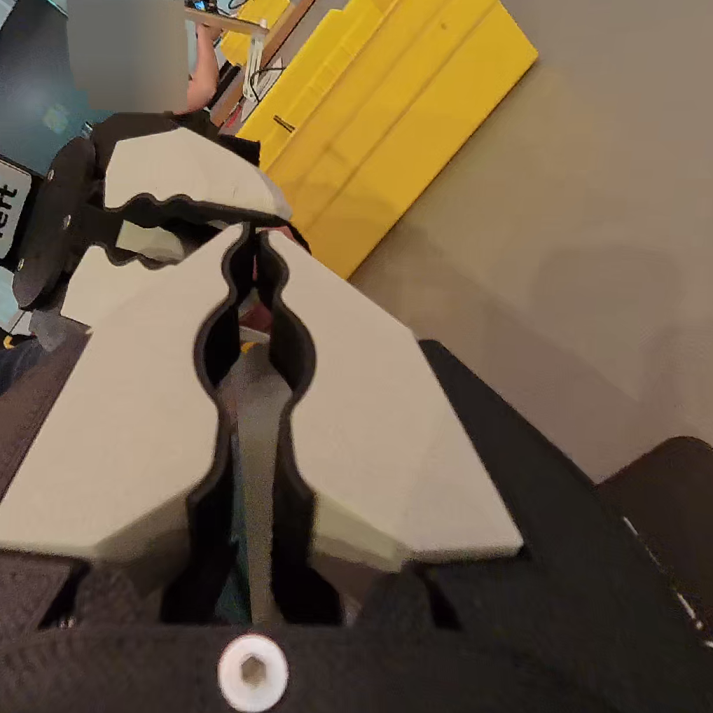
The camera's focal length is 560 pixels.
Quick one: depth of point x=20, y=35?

around 282.8 cm

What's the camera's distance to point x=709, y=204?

around 23.2 cm

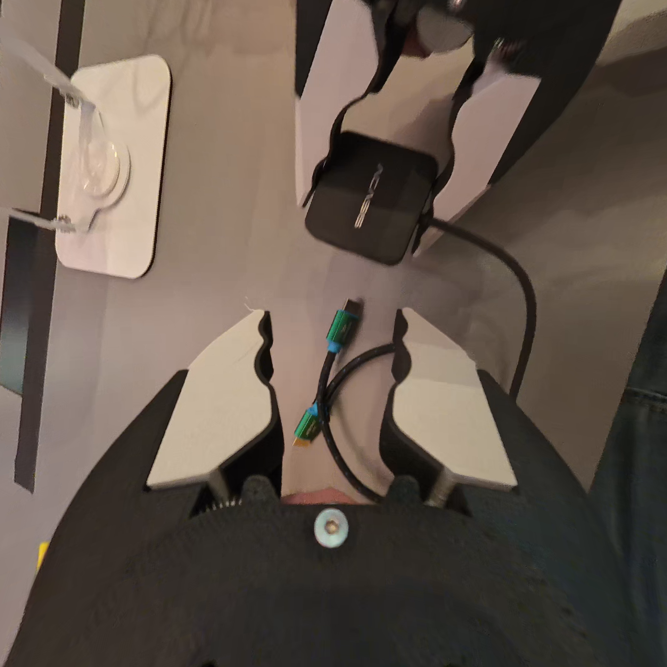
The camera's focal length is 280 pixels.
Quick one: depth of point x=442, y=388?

around 8.2 cm

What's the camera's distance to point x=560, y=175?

around 17.6 cm

